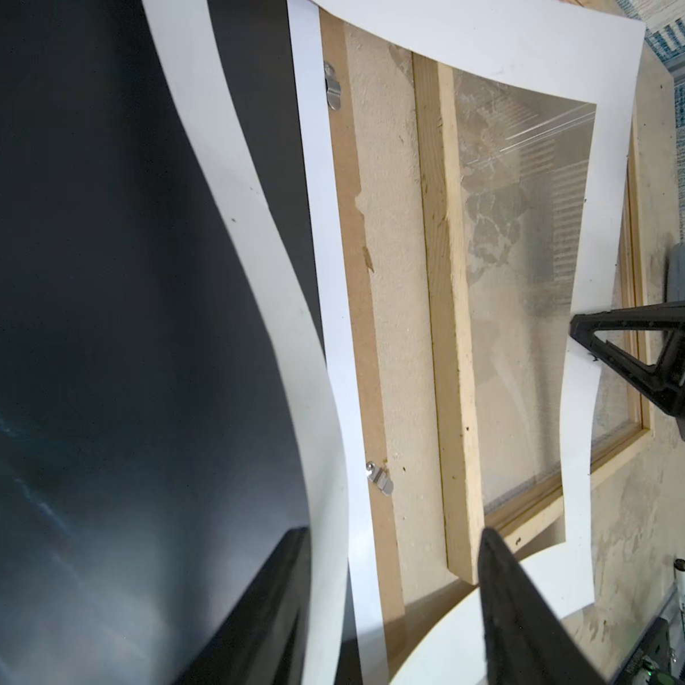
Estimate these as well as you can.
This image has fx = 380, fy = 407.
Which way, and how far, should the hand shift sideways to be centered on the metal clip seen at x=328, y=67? Left: 3.0 cm.
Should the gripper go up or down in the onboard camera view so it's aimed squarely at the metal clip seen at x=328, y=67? Up.
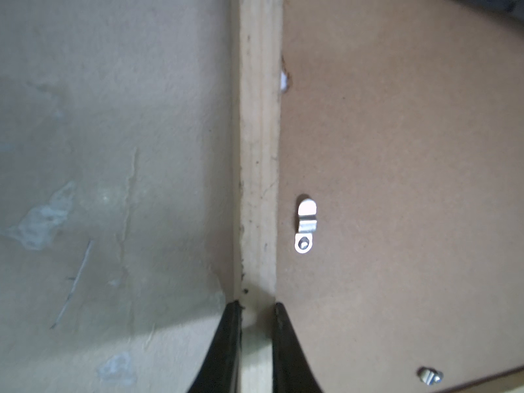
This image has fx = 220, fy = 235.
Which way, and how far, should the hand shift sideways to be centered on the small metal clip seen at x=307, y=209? Right: 2.5 cm.
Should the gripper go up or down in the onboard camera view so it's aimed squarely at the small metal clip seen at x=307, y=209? Up.
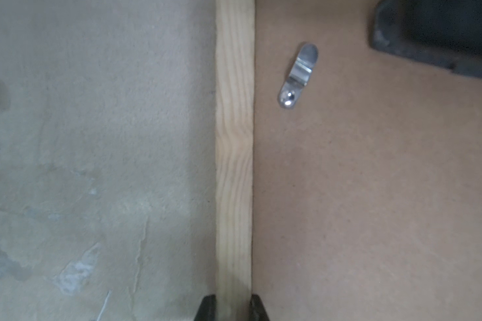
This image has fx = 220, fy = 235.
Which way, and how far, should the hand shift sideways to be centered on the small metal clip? Right: 2.7 cm.
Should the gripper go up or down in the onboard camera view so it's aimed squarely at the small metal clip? Up.
